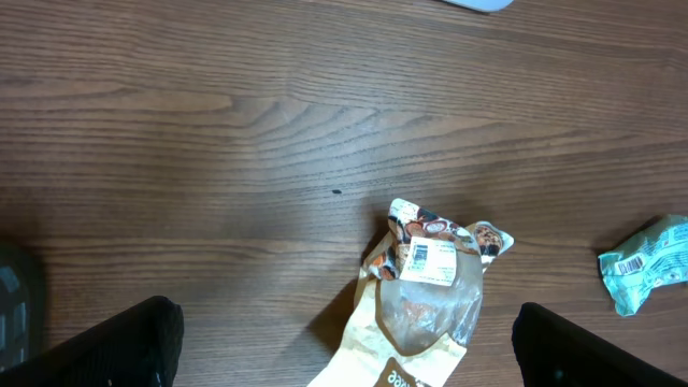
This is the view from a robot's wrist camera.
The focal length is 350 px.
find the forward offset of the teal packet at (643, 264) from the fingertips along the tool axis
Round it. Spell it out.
Twenty-three centimetres.

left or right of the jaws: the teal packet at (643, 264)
Right.

